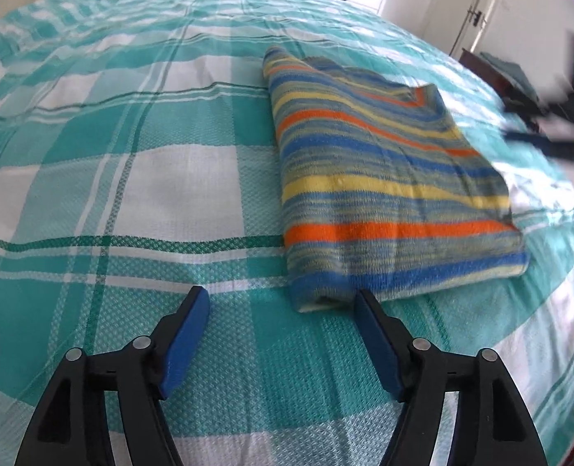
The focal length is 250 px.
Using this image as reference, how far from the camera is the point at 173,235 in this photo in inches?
4.64

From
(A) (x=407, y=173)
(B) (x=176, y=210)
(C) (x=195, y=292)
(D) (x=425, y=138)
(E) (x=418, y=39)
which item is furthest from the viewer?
(E) (x=418, y=39)

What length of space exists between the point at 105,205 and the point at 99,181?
24mm

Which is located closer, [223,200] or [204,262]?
[204,262]

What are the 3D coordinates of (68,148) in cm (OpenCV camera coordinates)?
(-17.3, -6.6, 13.6)

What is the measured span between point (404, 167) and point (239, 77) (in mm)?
185

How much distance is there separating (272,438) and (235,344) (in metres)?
0.043

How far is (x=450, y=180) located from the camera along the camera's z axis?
15.6 cm

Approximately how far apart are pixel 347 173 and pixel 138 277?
12.0 cm

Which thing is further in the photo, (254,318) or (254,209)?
(254,209)

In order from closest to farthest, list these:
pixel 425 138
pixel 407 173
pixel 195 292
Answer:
pixel 195 292
pixel 407 173
pixel 425 138

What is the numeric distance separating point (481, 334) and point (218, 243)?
0.519ft

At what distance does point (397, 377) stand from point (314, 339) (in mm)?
44

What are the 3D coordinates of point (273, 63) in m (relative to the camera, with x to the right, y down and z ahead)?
(-0.012, -0.163, 0.205)

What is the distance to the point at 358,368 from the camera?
0.096 meters

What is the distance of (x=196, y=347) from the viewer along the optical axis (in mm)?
87

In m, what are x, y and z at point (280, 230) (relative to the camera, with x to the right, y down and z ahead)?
(-0.003, -0.001, 0.131)

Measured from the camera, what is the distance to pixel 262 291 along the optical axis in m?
0.111

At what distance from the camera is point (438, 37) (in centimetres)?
172.9

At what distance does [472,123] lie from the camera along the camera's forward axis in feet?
0.903

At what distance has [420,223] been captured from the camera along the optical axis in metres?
0.130

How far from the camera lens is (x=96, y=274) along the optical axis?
0.317ft

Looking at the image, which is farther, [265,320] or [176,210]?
[176,210]
